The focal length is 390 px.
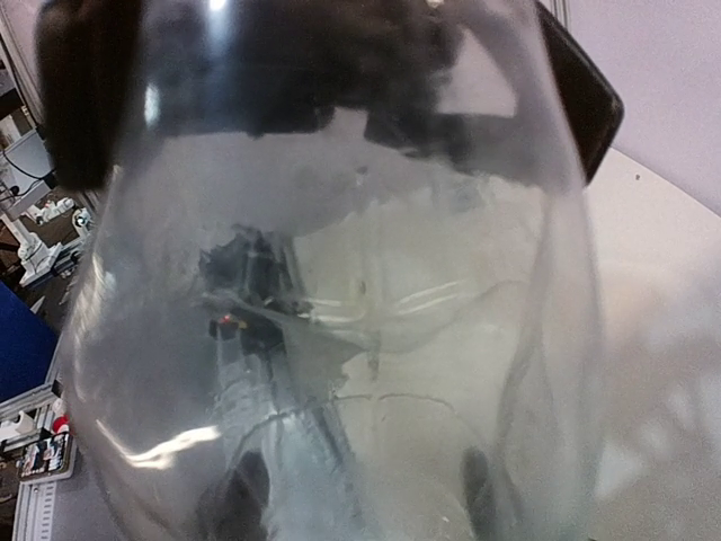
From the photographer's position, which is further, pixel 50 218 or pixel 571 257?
pixel 50 218

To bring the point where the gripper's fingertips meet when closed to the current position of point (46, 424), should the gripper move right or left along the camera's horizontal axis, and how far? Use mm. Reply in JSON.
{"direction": "left", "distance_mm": 593}

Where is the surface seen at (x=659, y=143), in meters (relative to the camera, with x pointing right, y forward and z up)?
(0.570, 0.556, 0.241)

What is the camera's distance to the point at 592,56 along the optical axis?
0.623 m

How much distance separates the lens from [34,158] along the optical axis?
0.553 meters

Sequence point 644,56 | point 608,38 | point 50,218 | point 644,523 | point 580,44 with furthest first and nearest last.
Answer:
point 50,218
point 580,44
point 608,38
point 644,56
point 644,523

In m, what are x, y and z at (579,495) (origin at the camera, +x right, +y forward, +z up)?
(0.206, 0.280, -0.214)

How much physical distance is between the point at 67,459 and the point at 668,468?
783mm

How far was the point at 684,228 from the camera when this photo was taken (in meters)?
0.470

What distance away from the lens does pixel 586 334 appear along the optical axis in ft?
1.332

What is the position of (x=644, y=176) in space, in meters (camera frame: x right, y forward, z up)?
(0.544, 0.586, 0.179)

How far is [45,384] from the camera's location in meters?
0.556

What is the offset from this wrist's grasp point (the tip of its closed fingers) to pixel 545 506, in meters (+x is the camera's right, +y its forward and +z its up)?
(0.171, 0.191, -0.170)

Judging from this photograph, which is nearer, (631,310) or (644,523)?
(644,523)

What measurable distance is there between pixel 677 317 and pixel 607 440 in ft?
0.660

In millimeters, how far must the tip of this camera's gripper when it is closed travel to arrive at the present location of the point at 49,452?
646

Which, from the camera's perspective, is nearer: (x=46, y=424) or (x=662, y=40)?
(x=662, y=40)

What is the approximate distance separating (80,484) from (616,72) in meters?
1.194

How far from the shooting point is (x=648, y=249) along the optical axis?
1.529 ft

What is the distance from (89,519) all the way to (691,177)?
44.17 inches

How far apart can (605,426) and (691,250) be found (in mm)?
335

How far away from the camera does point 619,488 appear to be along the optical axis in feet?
0.889

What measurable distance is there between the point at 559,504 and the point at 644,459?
10.4 centimetres

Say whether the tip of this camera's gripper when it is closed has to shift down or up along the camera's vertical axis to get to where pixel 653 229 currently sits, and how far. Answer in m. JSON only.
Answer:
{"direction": "up", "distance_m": 0.117}

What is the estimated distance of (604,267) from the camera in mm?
472

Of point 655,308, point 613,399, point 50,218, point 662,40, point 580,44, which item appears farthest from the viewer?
point 50,218

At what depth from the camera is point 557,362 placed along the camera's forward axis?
1.295 ft
